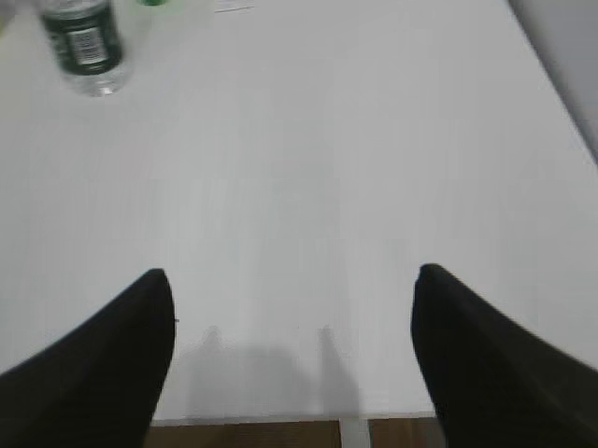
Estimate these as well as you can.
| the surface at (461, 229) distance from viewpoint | 33.1 cm |
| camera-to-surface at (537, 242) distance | 32.7 cm |
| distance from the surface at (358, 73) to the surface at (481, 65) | 11.8 cm |
